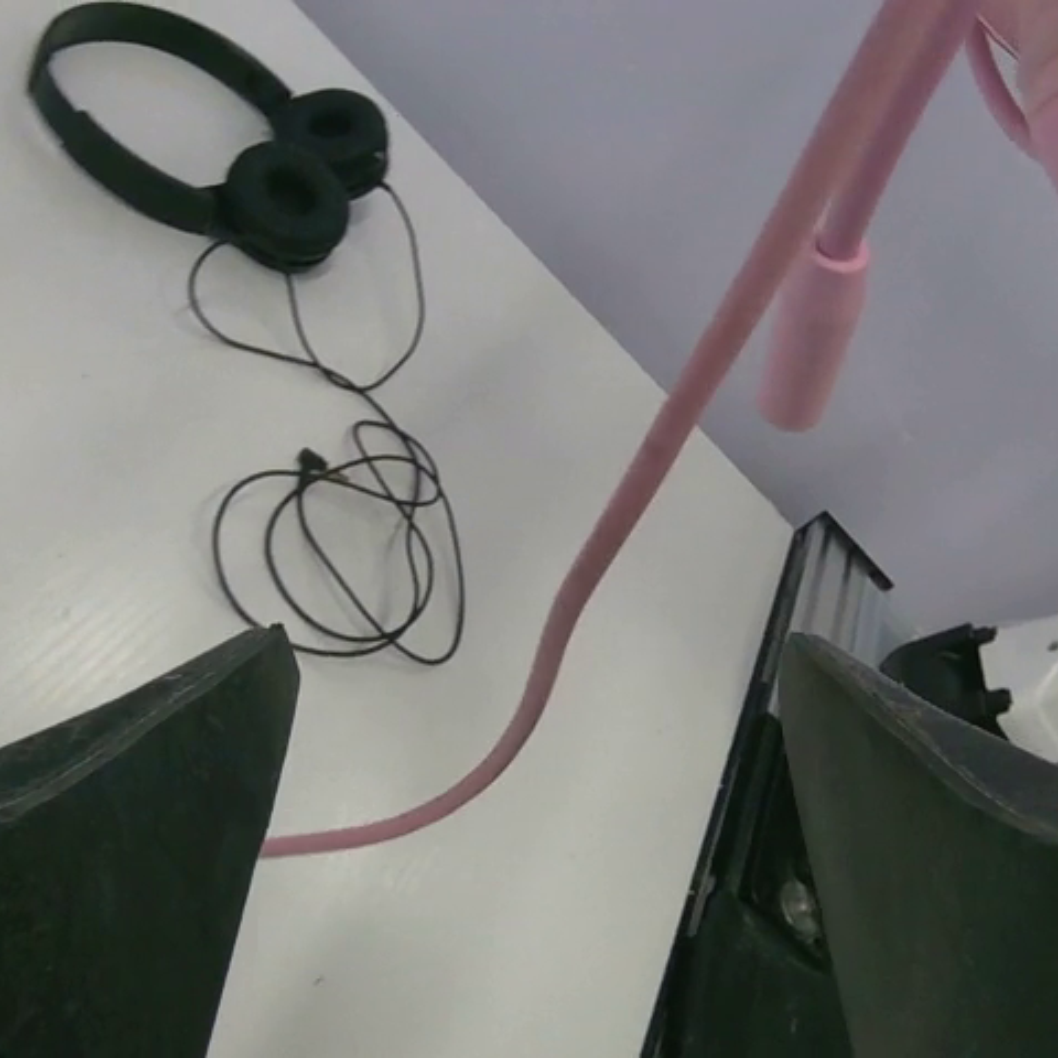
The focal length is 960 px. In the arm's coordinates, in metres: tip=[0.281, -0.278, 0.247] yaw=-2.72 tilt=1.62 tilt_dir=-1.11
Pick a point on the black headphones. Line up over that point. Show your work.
Black headphones: at (274, 210)
Where the gripper would land: (56, 1005)
Gap right in the picture ≈ -0.038 m, after correcting for the viewing angle (in raw pixels, the point is right of the landing spot)
Gap up in the picture ≈ 0.379 m
Picture right, in the arm's axes = (cos(yaw), sin(yaw)) = (cos(-2.72), sin(-2.72)) = (-0.912, -0.409)
Picture up, in the arm's axes = (-sin(yaw), cos(yaw)) = (0.409, -0.912)
Move = gap right * picture right + gap up * picture up = -0.038 * (-0.912, -0.409) + 0.379 * (0.409, -0.912) = (0.190, -0.330) m
Target = tip + move = (0.281, -0.278) + (0.190, -0.330) = (0.471, -0.608) m
Length of the move = sqrt(0.190^2 + (-0.330)^2) = 0.381 m
Lined up already (within 0.02 m)? 0.381 >= 0.02, so no
